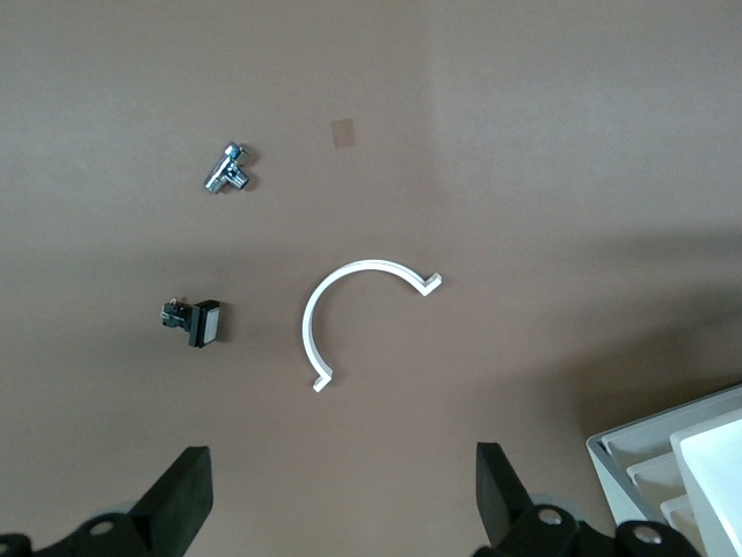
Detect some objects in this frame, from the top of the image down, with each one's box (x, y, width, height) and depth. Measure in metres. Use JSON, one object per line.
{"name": "black electrical connector", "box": [161, 298, 59, 50], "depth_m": 0.506}
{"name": "white plastic bin", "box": [587, 385, 155, 172], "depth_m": 0.480}

